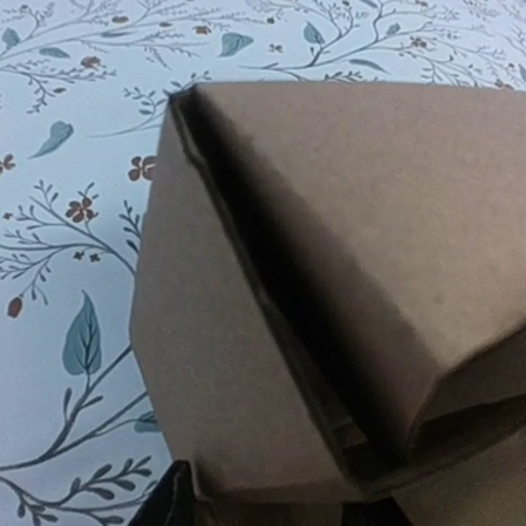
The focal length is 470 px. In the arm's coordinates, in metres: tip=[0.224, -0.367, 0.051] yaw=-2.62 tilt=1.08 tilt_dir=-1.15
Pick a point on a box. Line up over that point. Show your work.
Box: pixel (411, 235)
Where the gripper would land: (243, 500)
Error right in the image ~ -0.001 m
Error up in the image ~ 0.014 m
Image right, in the arm's axes = (cos(yaw), sin(yaw)) = (cos(-2.62), sin(-2.62)) = (-0.867, -0.498)
Image up, in the arm's axes = (-sin(yaw), cos(yaw)) = (0.498, -0.867)
Move = error right * image right + error up * image up = -0.001 * (-0.867, -0.498) + 0.014 * (0.498, -0.867) = (0.008, -0.012) m
Target = tip + move = (0.224, -0.367) + (0.008, -0.012) = (0.232, -0.379) m
Length of the move = sqrt(0.008**2 + (-0.012)**2) = 0.014 m
Lined up to begin with (within 0.02 m)? 0.014 < 0.02, so yes
